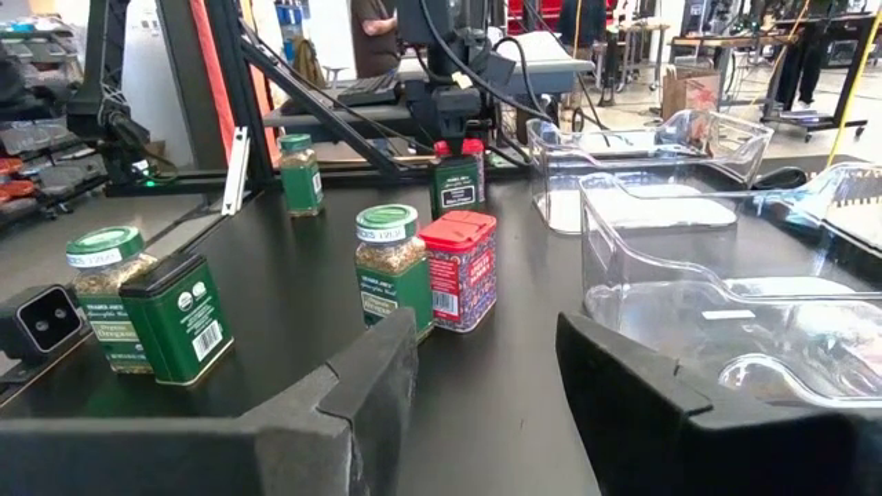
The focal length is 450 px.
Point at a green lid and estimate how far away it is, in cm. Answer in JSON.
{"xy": [108, 245], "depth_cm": 31.1}
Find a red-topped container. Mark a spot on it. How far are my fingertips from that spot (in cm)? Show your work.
Where the fingertips would meet: pixel (488, 328), depth ≈ 10.9 cm
Red-topped container: pixel (458, 236), depth ≈ 35.3 cm
Forward = object depth - fingertip depth = 35.3 - 10.9 = 24.4 cm
Right of the fingertips ≈ -0.1 cm
Down from the fingertips ≈ -3.2 cm
Total distance = sqrt(forward^2 + right^2 + down^2) = sqrt(24.4^2 + (-0.1)^2 + (-3.2)^2) = 24.6 cm
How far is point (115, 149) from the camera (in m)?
0.775
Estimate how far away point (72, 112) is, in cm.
71.6
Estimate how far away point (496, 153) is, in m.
0.803
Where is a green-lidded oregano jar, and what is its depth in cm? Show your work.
Position in the image: (298, 164)
Opposite edges: (292, 134), (308, 215)
Size in pixels = sqrt((308 - 292)^2 + (215 - 134)^2) = 83 px
Physical size ≈ 12.2 cm
Depth = focal length * physical size / size in pixels = 450 * 12.2 / 83 = 66.1 cm
